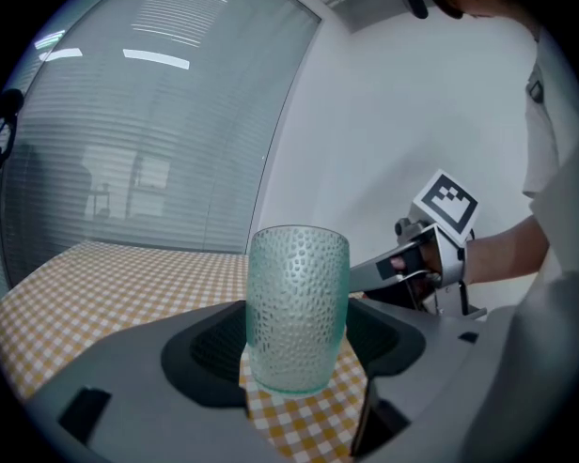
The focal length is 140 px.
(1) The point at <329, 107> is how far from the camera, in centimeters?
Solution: Around 53.0 centimeters.
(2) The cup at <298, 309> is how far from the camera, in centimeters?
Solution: Around 6.4 centimeters.
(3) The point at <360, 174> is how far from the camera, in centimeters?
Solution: Around 49.4 centimeters.
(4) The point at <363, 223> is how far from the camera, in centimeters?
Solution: Around 47.6 centimeters.
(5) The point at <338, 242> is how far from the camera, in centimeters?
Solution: Around 7.8 centimeters.
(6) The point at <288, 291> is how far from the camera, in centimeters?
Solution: Around 6.6 centimeters.
